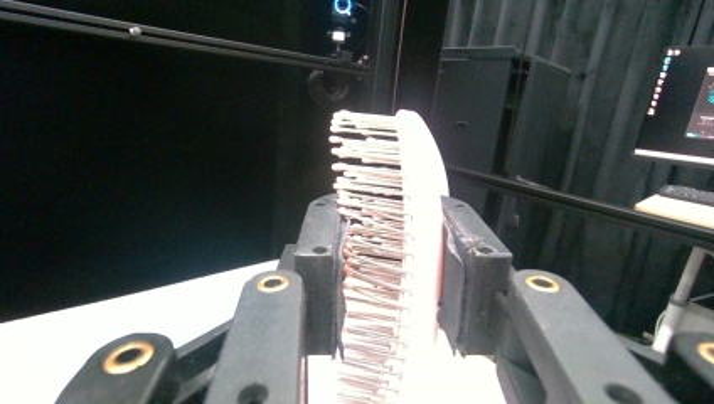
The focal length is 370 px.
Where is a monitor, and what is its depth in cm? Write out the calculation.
Pixel: (676, 140)
Opposite edges: (674, 47), (674, 162)
Apparent span = 162 - 47 = 115 px
Physical span ≈ 36.5 cm
Depth = focal length * physical span / apparent span = 370 * 36.5 / 115 = 117.4 cm
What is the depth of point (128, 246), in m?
1.019
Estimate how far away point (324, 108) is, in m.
1.321
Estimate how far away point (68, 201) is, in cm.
90.1
